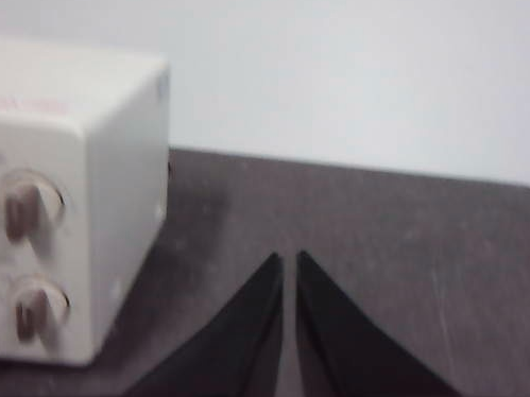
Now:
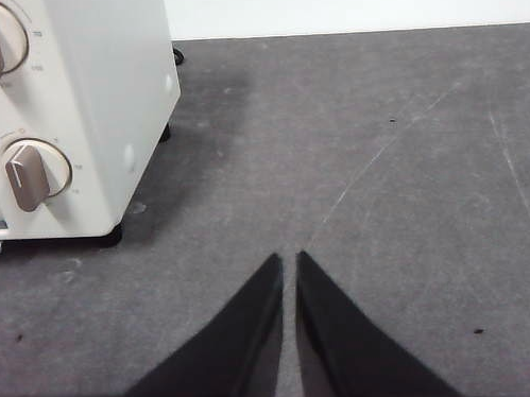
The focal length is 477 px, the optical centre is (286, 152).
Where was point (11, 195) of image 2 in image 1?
[11, 325]
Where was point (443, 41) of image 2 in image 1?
[402, 187]
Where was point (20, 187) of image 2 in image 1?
[25, 325]
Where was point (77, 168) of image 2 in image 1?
[74, 308]
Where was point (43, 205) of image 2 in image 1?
[36, 335]
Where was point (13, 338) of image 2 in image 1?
out of view
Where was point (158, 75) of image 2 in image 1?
[152, 208]
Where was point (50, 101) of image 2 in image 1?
[67, 256]
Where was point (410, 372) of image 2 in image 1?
on the gripper
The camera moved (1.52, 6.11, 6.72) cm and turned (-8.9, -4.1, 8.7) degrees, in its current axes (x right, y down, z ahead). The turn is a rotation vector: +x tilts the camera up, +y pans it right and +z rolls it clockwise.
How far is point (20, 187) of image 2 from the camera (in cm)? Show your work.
In image 1: (25, 325)
Lens distortion: small
With the camera's turn undone = (25, 325) rotated by (8.9, 4.1, -8.7) degrees = (100, 273)
Disparity in y = 273 - 187 = 86 px
Pixels from centre = 273 - 152 = 121 px
Depth = (focal length · move down - pixels from centre · move ahead) / disparity = (477 · 6.11 - 121 · 6.72) / 86 = (2914.47 - 813.12) / 86 = 2101.35 / 86 = 24.4 cm
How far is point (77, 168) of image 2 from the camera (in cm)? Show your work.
In image 1: (74, 308)
Lens distortion: small
With the camera's turn undone = (74, 308) rotated by (8.9, 4.1, -8.7) degrees = (140, 252)
Disparity in y = 252 - 168 = 84 px
Pixels from centre = 252 - 152 = 100 px
Depth = (focal length · move down - pixels from centre · move ahead) / disparity = (477 · 6.11 - 100 · 6.72) / 84 = (2914.47 - 672) / 84 = 2242.47 / 84 = 26.7 cm
